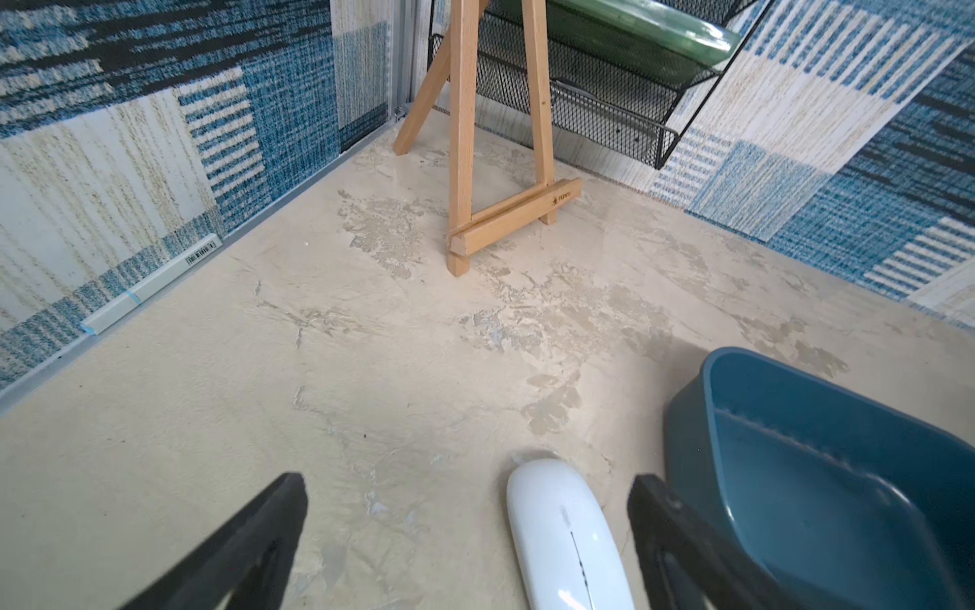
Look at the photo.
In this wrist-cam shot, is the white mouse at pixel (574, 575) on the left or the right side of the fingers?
right
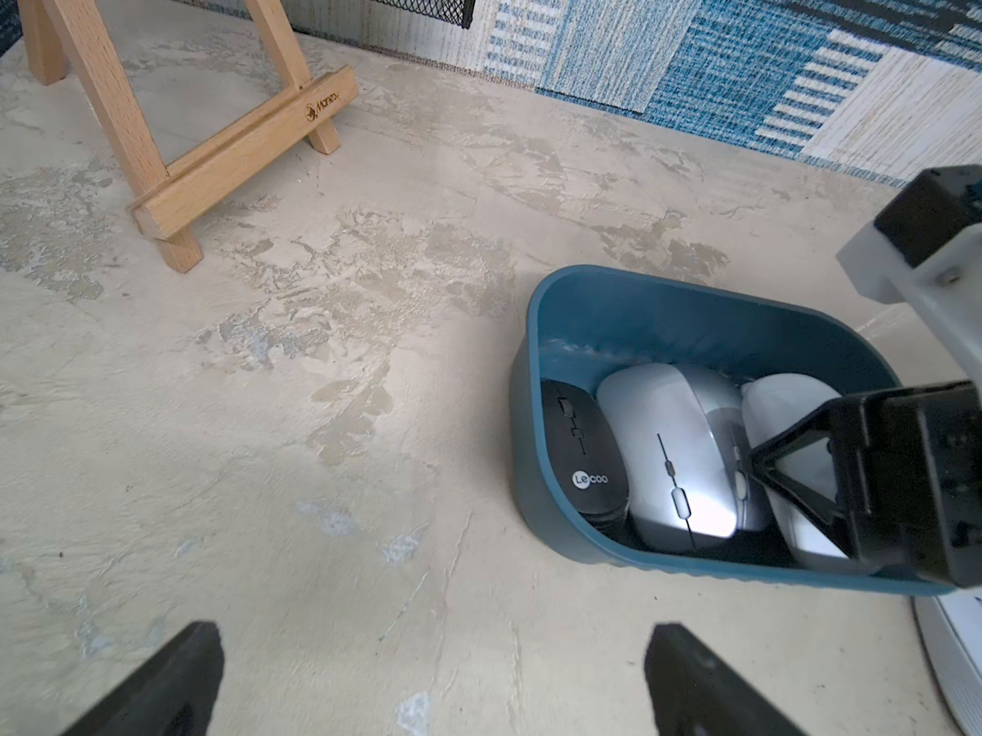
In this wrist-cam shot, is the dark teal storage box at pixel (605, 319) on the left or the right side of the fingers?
right
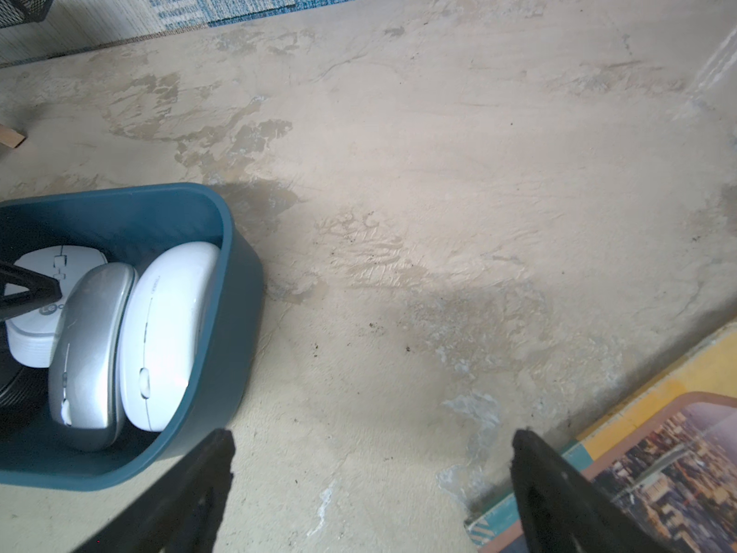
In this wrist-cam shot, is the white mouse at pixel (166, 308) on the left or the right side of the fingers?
left
